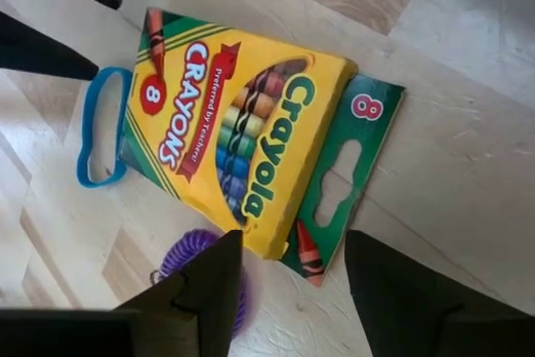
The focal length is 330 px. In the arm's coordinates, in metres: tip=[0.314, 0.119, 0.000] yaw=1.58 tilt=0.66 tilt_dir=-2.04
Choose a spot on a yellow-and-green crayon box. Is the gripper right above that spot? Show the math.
Yellow-and-green crayon box: pixel (236, 91)
Where the gripper would land: (302, 238)
Gap right in the image ≈ -0.025 m
Gap up in the image ≈ 0.051 m
Image right, in the arm's axes = (cos(yaw), sin(yaw)) = (cos(1.58), sin(1.58)) = (-0.009, 1.000)
Image up, in the arm's axes = (-sin(yaw), cos(yaw)) = (-1.000, -0.009)
Move = gap right · image right + gap up · image up = -0.025 · (-0.009, 1.000) + 0.051 · (-1.000, -0.009) = (-0.051, -0.025) m
Goal = tip + move = (0.314, 0.119) + (-0.051, -0.025) = (0.263, 0.094) m
Length of the move = √((-0.051)² + (-0.025)²) = 0.057 m
Lined up (within 0.02 m)? 0.057 ≥ 0.02, so no
